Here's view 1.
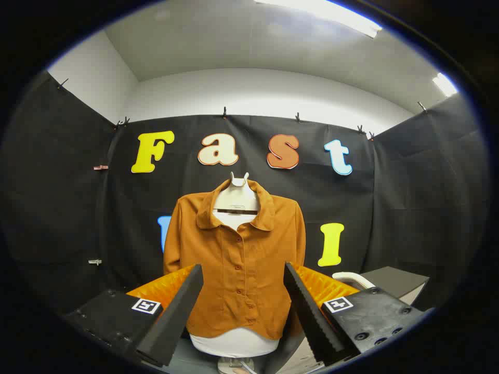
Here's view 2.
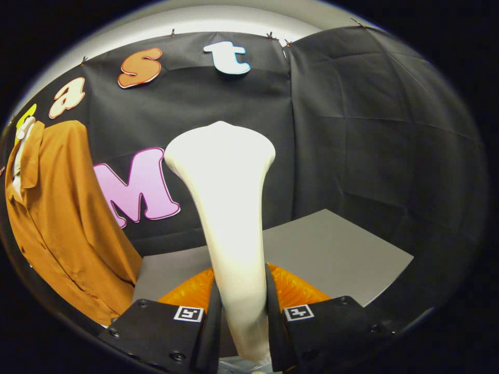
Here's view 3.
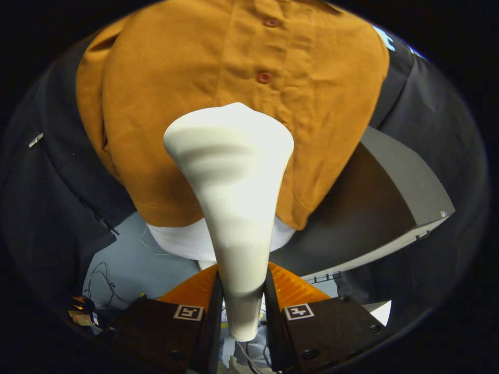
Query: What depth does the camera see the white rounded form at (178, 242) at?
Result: about 12.4 inches
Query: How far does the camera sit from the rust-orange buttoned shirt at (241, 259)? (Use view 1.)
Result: about 17.5 inches
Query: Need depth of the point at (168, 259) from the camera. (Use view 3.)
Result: about 38.6 inches
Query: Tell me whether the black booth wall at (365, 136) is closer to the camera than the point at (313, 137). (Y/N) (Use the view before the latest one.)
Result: Y
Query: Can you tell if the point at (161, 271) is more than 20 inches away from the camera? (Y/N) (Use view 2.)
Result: N
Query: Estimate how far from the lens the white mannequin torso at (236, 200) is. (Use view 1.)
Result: about 20.4 inches
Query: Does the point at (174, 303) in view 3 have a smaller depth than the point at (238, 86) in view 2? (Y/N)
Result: Y
